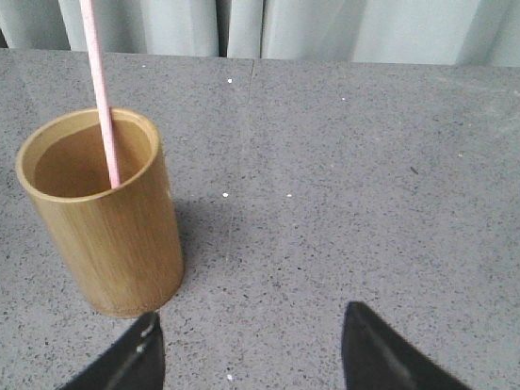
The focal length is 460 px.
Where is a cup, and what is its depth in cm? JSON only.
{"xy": [115, 235], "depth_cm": 26.5}
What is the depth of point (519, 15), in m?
0.55
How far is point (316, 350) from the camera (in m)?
0.32
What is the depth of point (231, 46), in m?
0.57
